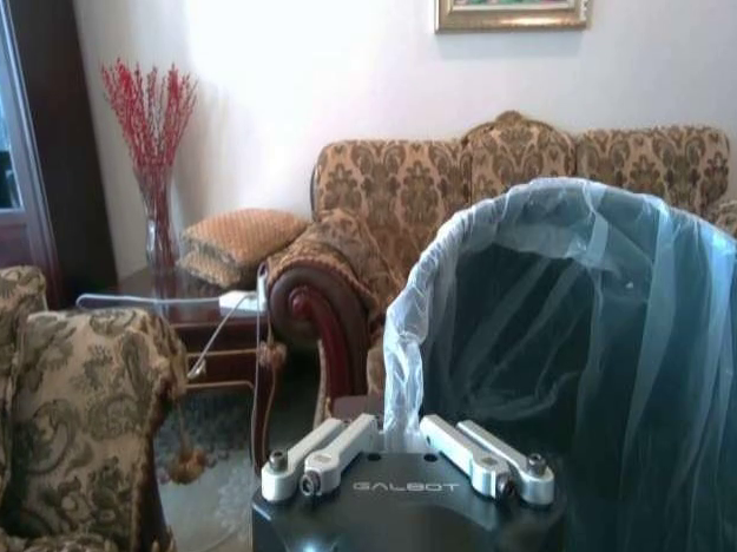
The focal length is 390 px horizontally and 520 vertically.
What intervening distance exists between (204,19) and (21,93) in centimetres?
83.3

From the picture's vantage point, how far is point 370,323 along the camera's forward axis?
1.379 meters

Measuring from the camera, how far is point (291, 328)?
4.275ft

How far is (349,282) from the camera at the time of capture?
1.317 m

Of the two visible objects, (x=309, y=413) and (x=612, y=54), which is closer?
(x=309, y=413)

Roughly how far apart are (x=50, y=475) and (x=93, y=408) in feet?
0.353

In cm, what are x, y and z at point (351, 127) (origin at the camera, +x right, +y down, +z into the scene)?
(-9.3, -61.6, 213.3)

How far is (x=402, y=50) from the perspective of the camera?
209.7cm

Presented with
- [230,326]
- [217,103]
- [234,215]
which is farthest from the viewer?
[217,103]

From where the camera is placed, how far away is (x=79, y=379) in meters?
0.765

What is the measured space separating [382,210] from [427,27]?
856 mm

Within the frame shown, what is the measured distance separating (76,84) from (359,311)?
1.755 metres

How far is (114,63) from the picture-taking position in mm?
2028

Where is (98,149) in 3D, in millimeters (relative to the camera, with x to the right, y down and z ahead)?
(-1457, -512, 2077)

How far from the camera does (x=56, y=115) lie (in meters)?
1.804

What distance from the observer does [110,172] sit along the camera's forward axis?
2101 millimetres

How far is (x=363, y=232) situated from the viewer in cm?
148.1

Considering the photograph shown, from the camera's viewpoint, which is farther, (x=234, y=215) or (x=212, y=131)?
(x=212, y=131)

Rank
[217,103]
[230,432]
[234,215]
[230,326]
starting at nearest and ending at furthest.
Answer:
[230,326] → [230,432] → [234,215] → [217,103]

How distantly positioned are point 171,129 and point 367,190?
1.049 meters

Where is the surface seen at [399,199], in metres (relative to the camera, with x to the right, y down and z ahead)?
(0.147, -0.275, 1.851)

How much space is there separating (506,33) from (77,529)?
2357 millimetres

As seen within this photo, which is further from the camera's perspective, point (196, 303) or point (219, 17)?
point (219, 17)
